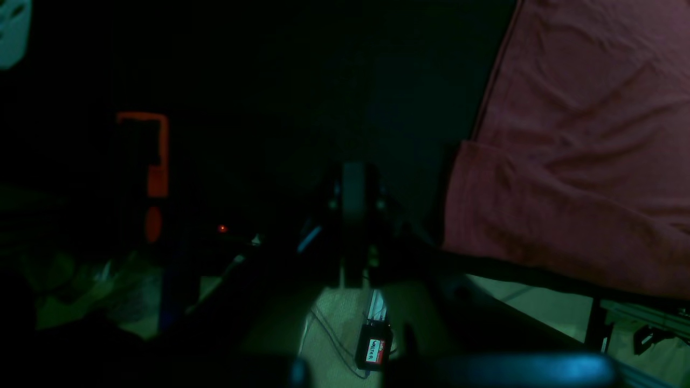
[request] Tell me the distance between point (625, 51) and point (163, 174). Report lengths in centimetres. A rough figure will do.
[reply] roughly 42cm
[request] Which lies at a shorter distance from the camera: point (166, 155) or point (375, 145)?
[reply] point (166, 155)
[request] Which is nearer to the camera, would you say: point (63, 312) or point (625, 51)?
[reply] Point (63, 312) is nearer the lens.
